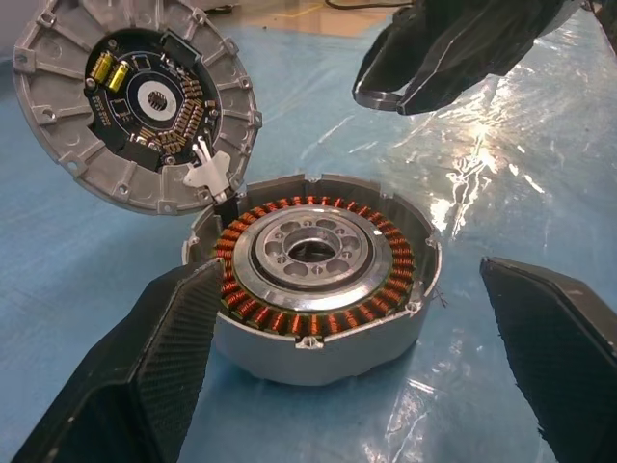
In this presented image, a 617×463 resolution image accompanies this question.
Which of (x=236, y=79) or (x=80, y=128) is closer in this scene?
(x=80, y=128)

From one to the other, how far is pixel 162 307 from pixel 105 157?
3.24 inches

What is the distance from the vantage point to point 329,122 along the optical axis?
31.4 centimetres

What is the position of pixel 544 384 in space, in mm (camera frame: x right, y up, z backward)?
(47, -30, -74)

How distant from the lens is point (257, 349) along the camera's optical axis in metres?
0.111

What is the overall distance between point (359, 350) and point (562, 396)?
0.054 meters

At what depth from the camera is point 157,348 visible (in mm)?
65

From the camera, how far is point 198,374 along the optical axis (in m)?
0.084

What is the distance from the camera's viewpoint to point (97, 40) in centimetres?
13.1

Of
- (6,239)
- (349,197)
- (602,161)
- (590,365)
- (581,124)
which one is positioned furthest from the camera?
(581,124)

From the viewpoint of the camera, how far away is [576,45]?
1.671 ft

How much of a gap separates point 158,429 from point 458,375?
0.348 ft

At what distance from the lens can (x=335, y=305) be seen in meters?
0.122

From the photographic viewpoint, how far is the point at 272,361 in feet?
0.371

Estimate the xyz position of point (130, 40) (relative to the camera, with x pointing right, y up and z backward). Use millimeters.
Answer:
(-68, 74, -141)

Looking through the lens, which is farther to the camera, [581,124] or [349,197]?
[581,124]

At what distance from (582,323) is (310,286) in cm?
7.8

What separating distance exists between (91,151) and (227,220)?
5.7 centimetres

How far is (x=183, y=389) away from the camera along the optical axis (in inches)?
2.98

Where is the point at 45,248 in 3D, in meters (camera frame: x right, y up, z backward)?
(-0.135, -0.007, -0.190)

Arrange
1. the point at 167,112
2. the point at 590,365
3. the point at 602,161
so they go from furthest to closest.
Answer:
the point at 602,161 → the point at 167,112 → the point at 590,365

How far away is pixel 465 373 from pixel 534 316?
66 mm
